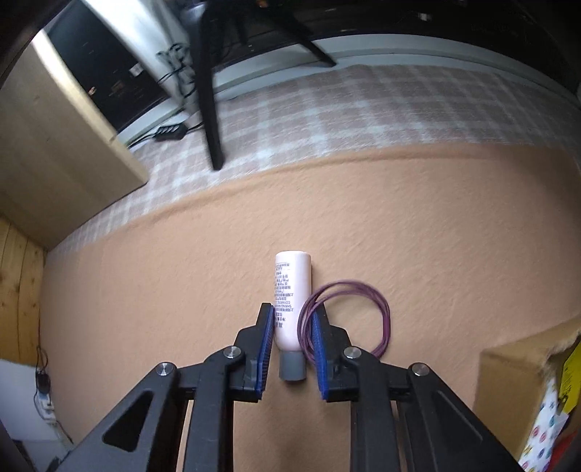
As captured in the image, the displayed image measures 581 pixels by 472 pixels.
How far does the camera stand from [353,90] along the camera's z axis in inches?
6.57

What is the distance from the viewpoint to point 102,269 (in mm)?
200

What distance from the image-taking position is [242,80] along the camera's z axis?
0.740 feet

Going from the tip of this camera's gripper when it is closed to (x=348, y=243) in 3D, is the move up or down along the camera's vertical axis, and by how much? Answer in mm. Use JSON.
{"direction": "up", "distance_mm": 41}

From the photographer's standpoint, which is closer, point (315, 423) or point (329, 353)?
point (329, 353)

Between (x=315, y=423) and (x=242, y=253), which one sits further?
(x=242, y=253)

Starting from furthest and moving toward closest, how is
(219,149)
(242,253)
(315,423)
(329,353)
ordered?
(219,149)
(242,253)
(315,423)
(329,353)

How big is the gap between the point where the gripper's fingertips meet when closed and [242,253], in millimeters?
51

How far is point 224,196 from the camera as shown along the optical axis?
0.164 meters

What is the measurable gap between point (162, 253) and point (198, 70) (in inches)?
6.40

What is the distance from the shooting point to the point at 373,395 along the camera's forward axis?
0.052 m

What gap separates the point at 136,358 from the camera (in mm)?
150

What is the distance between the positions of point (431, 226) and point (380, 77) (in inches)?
6.81

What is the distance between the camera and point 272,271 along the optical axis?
0.444ft

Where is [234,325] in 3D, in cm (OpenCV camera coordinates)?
(-3.6, 4.6, 13.3)

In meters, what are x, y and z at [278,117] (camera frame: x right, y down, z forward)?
(-0.012, -0.124, 0.180)

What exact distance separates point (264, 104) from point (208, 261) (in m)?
0.166

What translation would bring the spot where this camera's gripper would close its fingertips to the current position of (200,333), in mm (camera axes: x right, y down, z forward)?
(-64, 19, 9)

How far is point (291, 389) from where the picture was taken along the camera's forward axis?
0.112 meters

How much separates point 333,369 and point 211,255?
0.117 meters

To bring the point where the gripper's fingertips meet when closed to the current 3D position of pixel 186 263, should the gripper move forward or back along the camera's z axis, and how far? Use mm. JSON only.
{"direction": "forward", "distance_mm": 28}

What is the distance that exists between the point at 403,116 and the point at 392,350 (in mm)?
175

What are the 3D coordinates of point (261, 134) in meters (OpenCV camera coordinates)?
(-0.026, -0.104, 0.178)

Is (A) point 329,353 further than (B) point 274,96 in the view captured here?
No

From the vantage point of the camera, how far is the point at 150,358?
146 millimetres

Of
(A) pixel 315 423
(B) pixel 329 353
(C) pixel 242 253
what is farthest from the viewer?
(C) pixel 242 253
